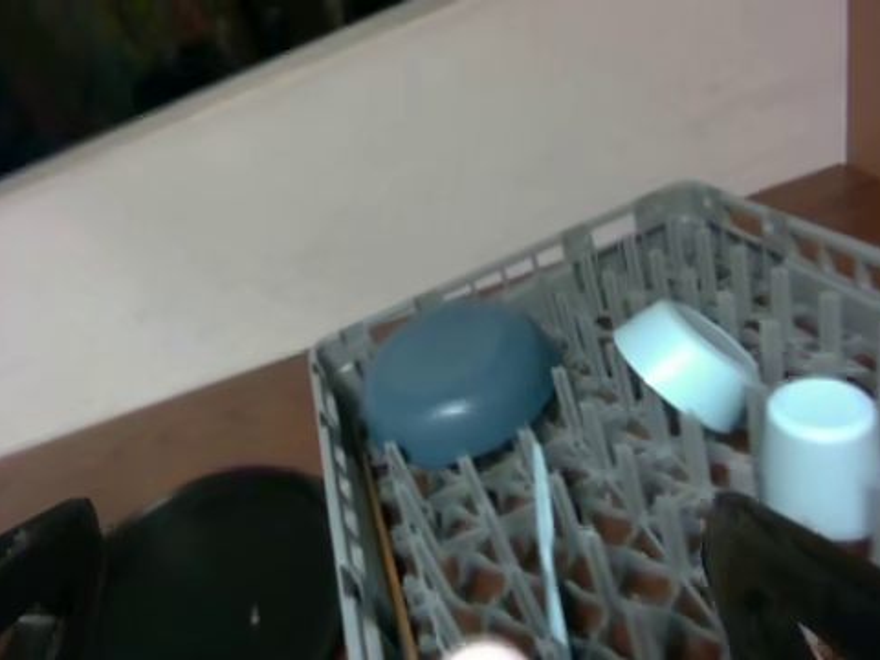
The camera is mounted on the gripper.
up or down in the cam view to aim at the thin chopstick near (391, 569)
Down.
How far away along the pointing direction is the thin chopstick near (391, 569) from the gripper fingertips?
Roughly 29.8 centimetres.
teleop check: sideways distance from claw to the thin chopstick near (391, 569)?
1.1 centimetres to the left.
